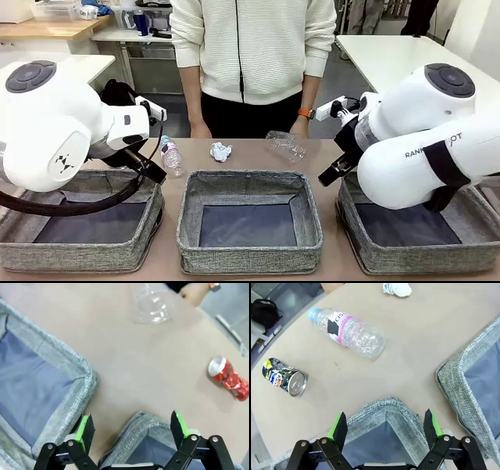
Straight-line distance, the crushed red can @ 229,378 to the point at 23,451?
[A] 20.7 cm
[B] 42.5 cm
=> [B]
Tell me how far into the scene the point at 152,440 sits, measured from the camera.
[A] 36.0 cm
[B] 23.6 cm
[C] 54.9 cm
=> [B]
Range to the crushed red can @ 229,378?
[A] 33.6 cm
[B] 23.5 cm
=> [B]
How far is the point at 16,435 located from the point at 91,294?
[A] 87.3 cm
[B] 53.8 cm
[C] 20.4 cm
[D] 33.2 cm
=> [D]
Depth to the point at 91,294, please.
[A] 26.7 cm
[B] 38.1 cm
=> [A]
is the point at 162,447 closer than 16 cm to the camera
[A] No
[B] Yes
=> [A]
